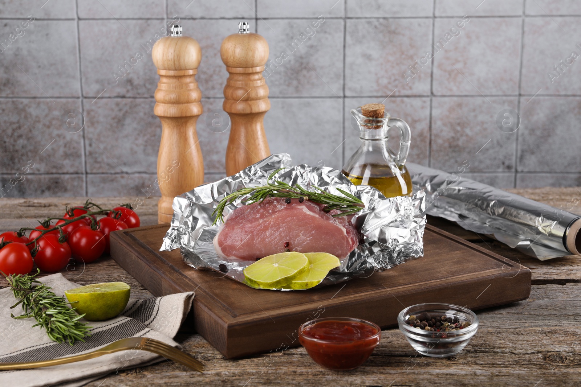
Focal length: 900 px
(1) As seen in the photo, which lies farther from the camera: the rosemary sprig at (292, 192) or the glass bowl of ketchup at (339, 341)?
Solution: It would be the rosemary sprig.
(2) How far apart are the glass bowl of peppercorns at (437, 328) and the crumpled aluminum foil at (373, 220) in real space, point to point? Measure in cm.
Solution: roughly 16.4 cm
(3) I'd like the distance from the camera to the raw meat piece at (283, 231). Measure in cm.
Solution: 84.6 cm from the camera.
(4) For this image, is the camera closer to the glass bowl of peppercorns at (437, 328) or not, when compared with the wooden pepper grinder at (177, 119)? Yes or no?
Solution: Yes
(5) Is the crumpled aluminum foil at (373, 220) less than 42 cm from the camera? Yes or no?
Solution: No
